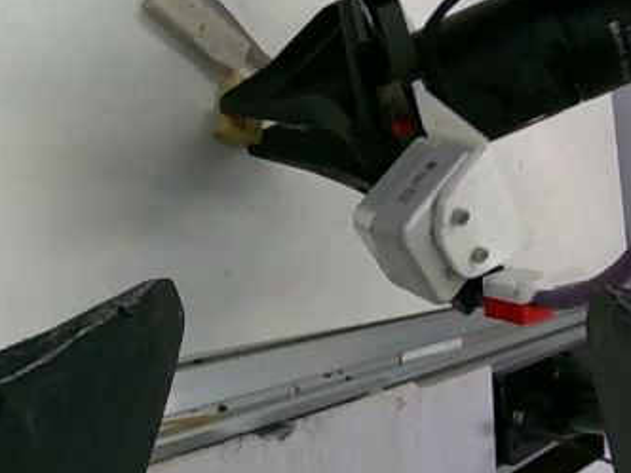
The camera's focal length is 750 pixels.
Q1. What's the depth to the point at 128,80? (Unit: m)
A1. Looks like 0.345 m.

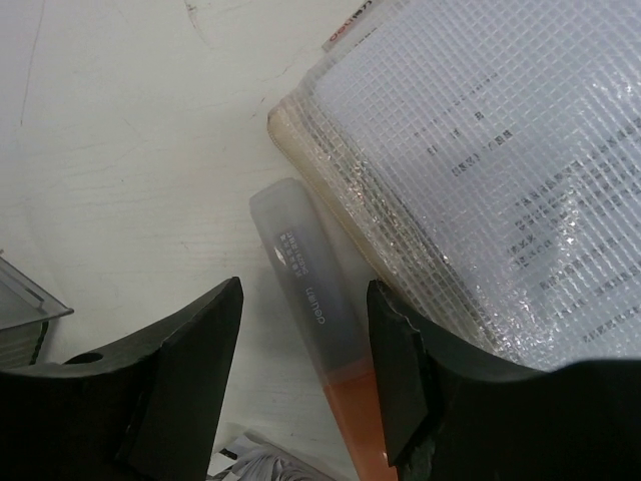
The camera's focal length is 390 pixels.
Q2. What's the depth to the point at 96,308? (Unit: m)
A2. Looks like 0.196 m.

